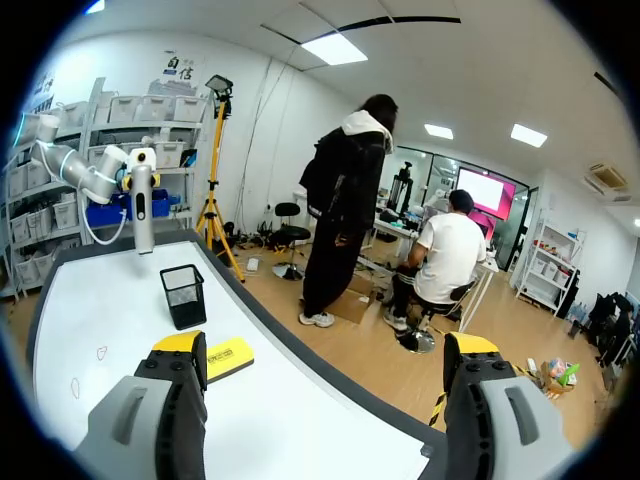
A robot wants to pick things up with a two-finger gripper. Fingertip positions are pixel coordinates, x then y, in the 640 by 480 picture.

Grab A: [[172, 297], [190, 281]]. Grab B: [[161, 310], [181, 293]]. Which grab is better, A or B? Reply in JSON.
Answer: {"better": "B", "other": "too_narrow"}

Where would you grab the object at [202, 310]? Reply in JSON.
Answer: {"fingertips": [[162, 297], [204, 286]]}

